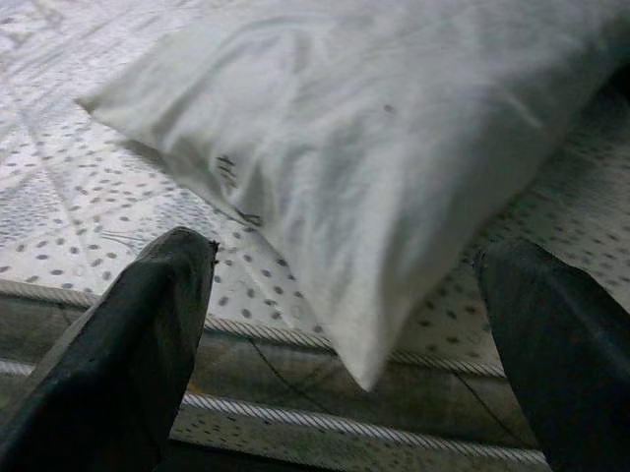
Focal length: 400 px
Query: For the log: distance between the spot at (151, 187) and the spot at (99, 221), in cm?
Result: Roughly 5.8 cm in a straight line.
Query: When you look at this photo, can you tell me which of the two, the spot at (73, 57) or the spot at (67, 169), is positioned farther away from the camera that took it?
Result: the spot at (73, 57)
Query: If you measured from the camera, would the spot at (151, 187) or the spot at (170, 426) be closer?
Result: The spot at (170, 426) is nearer the lens.
Query: What's the camera depth reading for the spot at (42, 173), in cm?
Result: Estimated at 40.4 cm.
